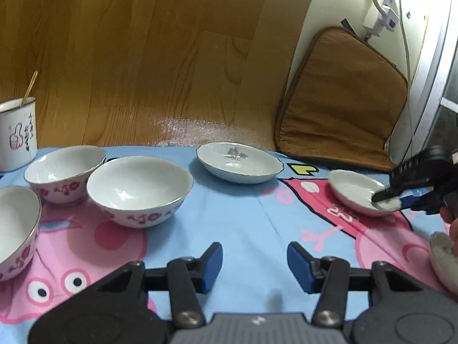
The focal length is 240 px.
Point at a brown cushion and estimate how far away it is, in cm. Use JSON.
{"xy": [342, 106], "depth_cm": 47.5}
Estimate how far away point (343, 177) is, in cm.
35.0
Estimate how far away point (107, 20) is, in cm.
23.7
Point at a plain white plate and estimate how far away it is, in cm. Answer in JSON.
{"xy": [235, 162], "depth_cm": 34.0}
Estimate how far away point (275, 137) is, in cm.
46.0
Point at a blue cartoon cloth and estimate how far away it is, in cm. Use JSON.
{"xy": [255, 221], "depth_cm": 23.3}
